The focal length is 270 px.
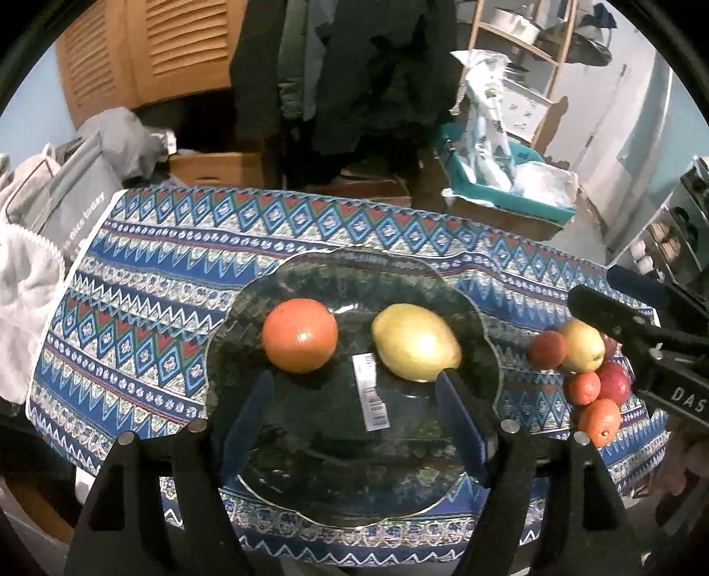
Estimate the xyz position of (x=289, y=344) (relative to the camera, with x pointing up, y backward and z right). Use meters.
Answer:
(-0.037, -0.212, -0.051)

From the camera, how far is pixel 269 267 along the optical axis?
30.2 cm

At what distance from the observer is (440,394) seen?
0.346 ft

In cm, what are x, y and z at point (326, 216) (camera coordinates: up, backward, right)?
(10.2, -32.9, -3.2)

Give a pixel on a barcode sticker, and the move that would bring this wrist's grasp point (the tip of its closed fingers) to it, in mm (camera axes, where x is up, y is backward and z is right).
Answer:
[370,392], offset (-51, -109, 16)

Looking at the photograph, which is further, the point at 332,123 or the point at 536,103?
the point at 536,103

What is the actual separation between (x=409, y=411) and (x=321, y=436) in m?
0.082

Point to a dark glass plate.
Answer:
(443, 283)

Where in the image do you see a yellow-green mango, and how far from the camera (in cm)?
[416, 348], 20.9 cm

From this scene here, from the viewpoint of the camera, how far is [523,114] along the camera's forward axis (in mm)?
538

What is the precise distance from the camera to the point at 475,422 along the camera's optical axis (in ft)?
0.247

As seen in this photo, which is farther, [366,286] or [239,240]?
[239,240]

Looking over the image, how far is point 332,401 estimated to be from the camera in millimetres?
234

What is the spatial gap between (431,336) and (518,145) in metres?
0.754

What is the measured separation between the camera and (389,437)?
21.9cm

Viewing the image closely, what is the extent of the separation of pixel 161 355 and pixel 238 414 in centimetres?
23.2

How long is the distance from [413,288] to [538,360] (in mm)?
169

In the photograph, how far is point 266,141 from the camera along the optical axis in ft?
2.072

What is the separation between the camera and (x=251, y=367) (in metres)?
0.230

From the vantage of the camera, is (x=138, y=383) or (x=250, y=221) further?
(x=250, y=221)
